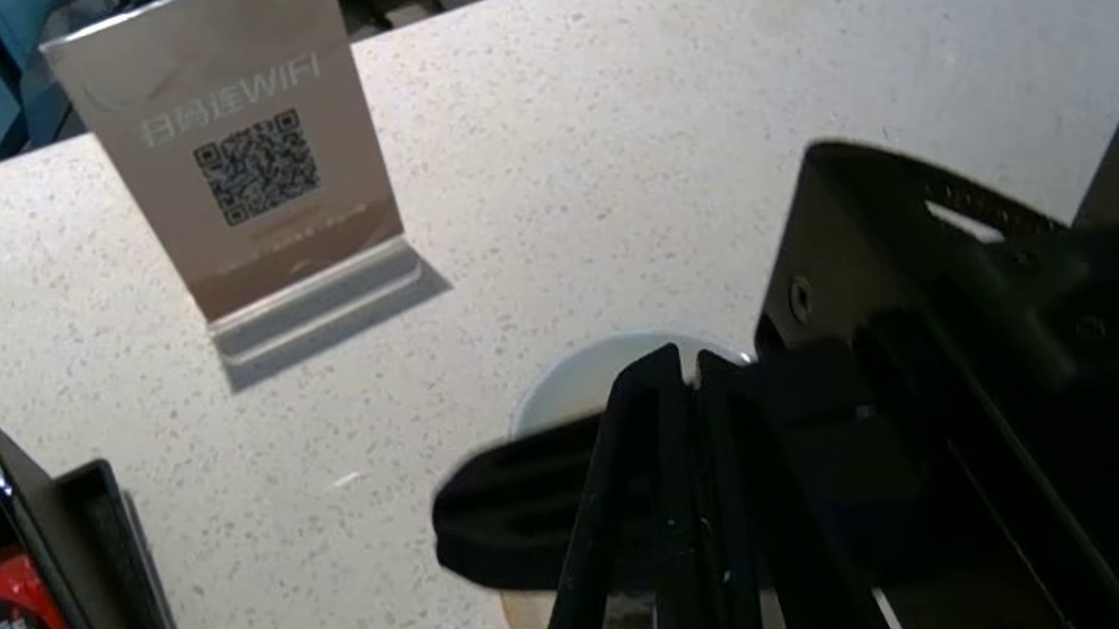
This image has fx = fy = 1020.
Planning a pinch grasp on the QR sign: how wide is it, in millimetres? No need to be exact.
I'd put it at 45 millimeters.

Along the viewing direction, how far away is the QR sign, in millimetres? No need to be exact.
423 millimeters or so.

